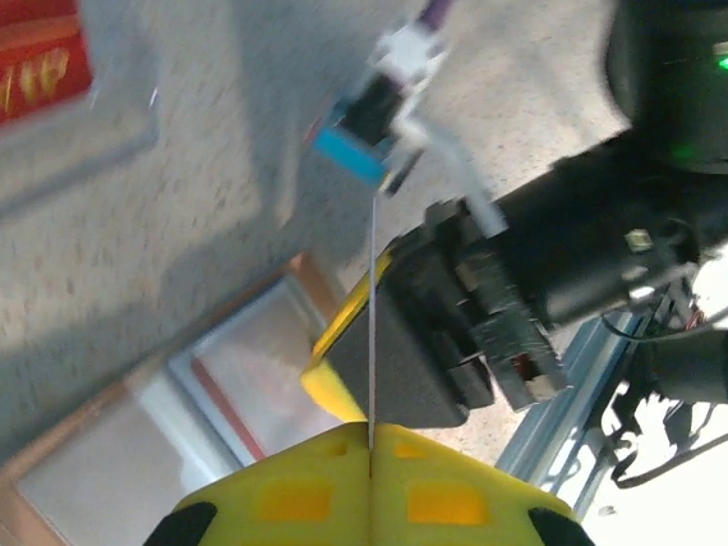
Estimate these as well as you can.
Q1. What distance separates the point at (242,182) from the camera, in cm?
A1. 23.7 centimeters or so.

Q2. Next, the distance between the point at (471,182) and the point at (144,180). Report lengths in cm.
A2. About 13.7 centimeters, straight-line.

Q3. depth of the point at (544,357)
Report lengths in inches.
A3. 6.2 inches.

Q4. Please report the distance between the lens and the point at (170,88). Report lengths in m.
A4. The depth is 0.220 meters.

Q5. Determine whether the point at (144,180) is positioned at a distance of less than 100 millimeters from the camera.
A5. no

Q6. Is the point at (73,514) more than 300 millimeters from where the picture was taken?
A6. no

